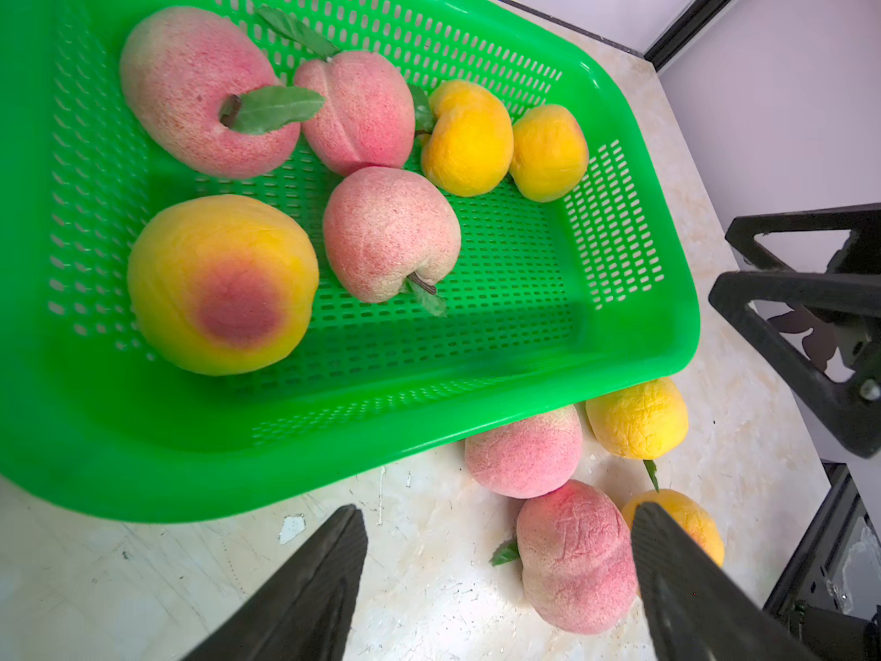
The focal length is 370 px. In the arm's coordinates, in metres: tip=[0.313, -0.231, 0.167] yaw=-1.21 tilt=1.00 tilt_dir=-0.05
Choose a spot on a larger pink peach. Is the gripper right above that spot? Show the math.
Larger pink peach: at (190, 60)
Going straight down, the gripper lands at: (356, 507)
Gap right in the picture: about -0.114 m
Gap up in the picture: about 0.173 m
Picture right, in the arm's axes = (cos(yaw), sin(yaw)) = (cos(-1.21), sin(-1.21)) = (0.353, -0.936)
Picture up, in the arm's axes = (-sin(yaw), cos(yaw)) = (0.936, 0.353)
Move = gap right * picture right + gap up * picture up = -0.114 * (0.353, -0.936) + 0.173 * (0.936, 0.353) = (0.122, 0.168) m
New position = tip + move = (0.313, -0.231) + (0.122, 0.168) = (0.435, -0.063) m
Distance to move = sqrt(0.122^2 + 0.168^2) = 0.208 m
Lined up (within 0.02 m)? 0.208 >= 0.02, so no
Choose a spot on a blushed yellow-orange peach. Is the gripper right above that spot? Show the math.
Blushed yellow-orange peach: at (223, 260)
Going straight down, the gripper lands at: (356, 507)
Gap right in the picture: about -0.080 m
Gap up in the picture: about 0.085 m
Picture right, in the arm's axes = (cos(yaw), sin(yaw)) = (cos(-1.21), sin(-1.21)) = (0.353, -0.936)
Picture up, in the arm's axes = (-sin(yaw), cos(yaw)) = (0.936, 0.353)
Move = gap right * picture right + gap up * picture up = -0.080 * (0.353, -0.936) + 0.085 * (0.936, 0.353) = (0.051, 0.105) m
New position = tip + move = (0.313, -0.231) + (0.051, 0.105) = (0.364, -0.126) m
Distance to move = sqrt(0.051^2 + 0.105^2) = 0.117 m
Lined up (within 0.02 m)? 0.117 >= 0.02, so no
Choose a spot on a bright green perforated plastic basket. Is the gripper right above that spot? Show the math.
Bright green perforated plastic basket: at (124, 437)
Going straight down, the gripper lands at: (356, 507)
Gap right in the picture: about -0.090 m
Gap up in the picture: about 0.022 m
Picture right, in the arm's axes = (cos(yaw), sin(yaw)) = (cos(-1.21), sin(-1.21)) = (0.353, -0.936)
Picture up, in the arm's axes = (-sin(yaw), cos(yaw)) = (0.936, 0.353)
Move = gap right * picture right + gap up * picture up = -0.090 * (0.353, -0.936) + 0.022 * (0.936, 0.353) = (-0.011, 0.092) m
New position = tip + move = (0.313, -0.231) + (-0.011, 0.092) = (0.302, -0.139) m
Distance to move = sqrt((-0.011)^2 + 0.092^2) = 0.093 m
Lined up (within 0.02 m)? 0.093 >= 0.02, so no
